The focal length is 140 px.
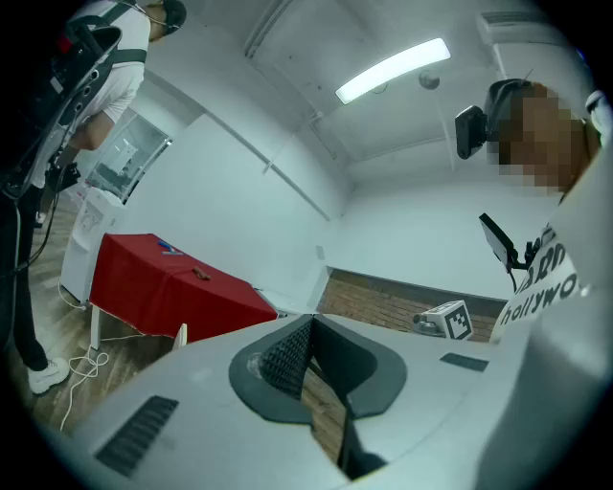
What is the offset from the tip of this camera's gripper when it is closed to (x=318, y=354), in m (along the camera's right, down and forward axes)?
(-0.001, 0.032, -0.014)

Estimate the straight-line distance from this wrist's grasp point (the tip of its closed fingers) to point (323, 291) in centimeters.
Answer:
218.8

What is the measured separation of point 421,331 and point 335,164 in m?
2.73

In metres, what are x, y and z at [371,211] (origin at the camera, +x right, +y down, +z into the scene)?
(0.971, -0.514, 2.141)

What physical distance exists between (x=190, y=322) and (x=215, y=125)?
1.96 m

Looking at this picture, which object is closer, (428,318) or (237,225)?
(428,318)

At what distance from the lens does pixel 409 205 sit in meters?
1.70

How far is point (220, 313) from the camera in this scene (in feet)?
2.44

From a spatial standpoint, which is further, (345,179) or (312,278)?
(345,179)

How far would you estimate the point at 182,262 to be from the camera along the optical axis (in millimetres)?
867

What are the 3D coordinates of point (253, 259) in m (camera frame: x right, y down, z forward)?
(-0.666, 0.181, 1.663)

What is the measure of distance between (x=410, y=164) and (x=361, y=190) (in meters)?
0.98

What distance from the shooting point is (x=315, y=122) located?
6.381ft

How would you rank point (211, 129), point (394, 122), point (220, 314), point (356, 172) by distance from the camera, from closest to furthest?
point (220, 314)
point (211, 129)
point (394, 122)
point (356, 172)

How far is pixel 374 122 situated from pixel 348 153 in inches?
28.87

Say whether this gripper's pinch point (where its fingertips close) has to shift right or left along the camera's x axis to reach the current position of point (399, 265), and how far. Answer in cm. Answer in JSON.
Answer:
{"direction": "right", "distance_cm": 100.8}

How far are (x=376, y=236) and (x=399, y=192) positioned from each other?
2.665ft

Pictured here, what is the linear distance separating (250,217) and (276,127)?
1.32 meters

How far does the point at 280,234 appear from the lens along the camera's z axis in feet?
6.14

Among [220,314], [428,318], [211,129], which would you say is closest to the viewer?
[428,318]

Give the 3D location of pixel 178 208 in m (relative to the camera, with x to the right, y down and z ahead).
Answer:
(-1.297, -0.365, 1.132)

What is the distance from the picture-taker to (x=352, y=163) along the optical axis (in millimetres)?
2346

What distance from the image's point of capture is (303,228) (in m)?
2.10

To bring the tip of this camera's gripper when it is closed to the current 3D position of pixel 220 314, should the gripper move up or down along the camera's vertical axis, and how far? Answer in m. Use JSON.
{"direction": "down", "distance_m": 0.367}

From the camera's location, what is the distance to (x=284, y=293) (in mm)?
1943

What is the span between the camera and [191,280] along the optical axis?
68.3cm
